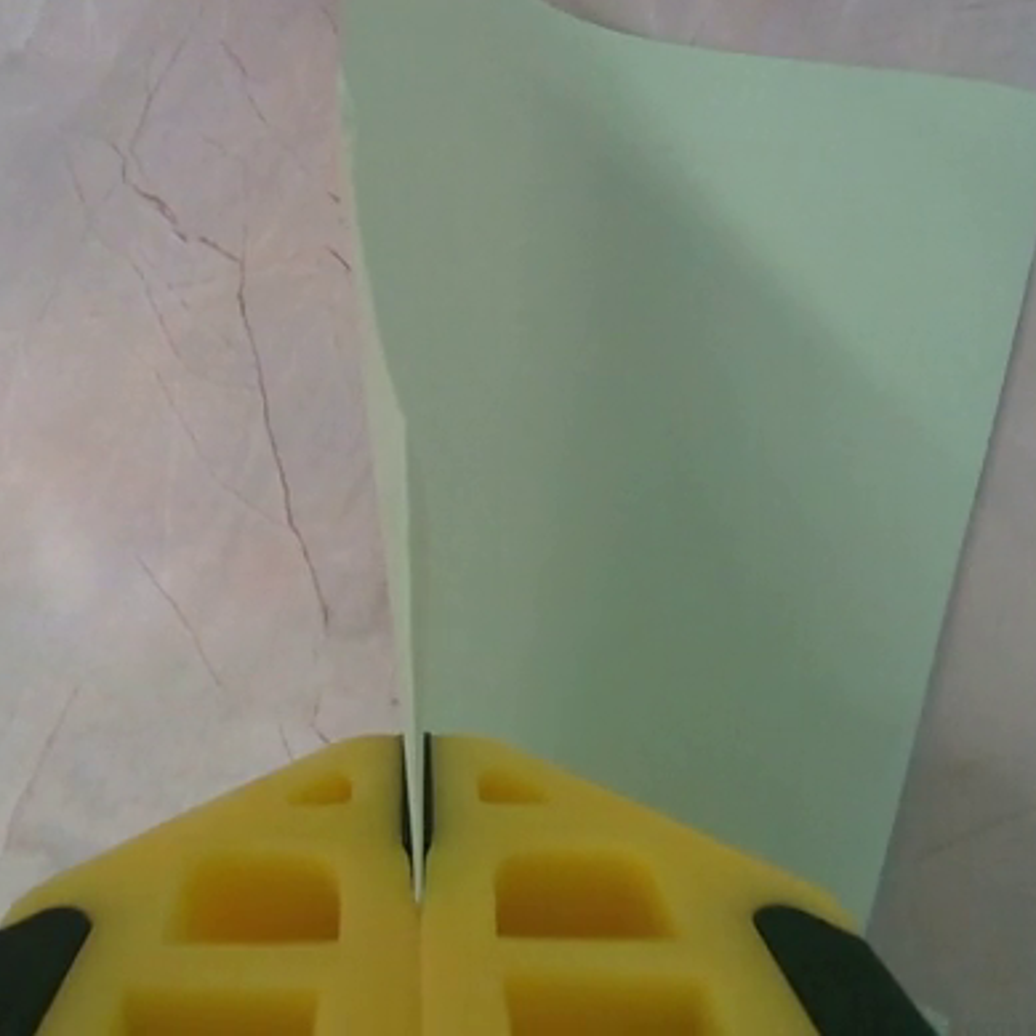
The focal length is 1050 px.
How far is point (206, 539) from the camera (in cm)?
14.3
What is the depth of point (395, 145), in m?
0.16
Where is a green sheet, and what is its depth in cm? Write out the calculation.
Position in the image: (696, 291)
Edge pixels: (379, 322), (979, 472)
Size in pixels = √((979 - 379)² + (472 - 322)²) = 618 px
True size ≈ 7.6 cm
Distance = focal length × true size / size in pixels = 1050 × 7.6 / 618 = 12.9 cm
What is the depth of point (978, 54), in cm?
12.8
